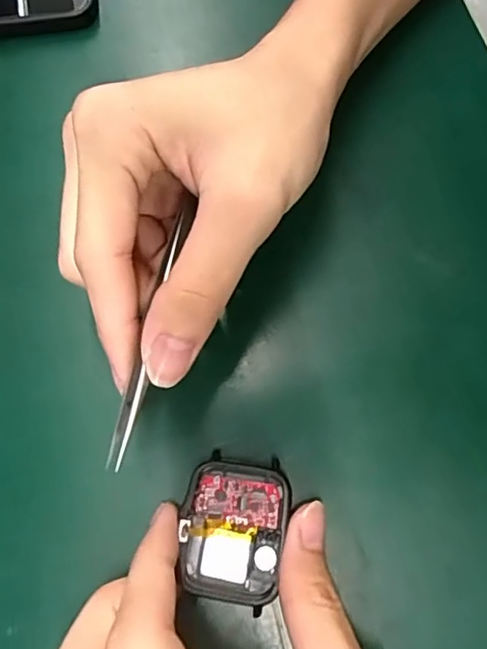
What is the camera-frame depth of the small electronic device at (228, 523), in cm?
18.8
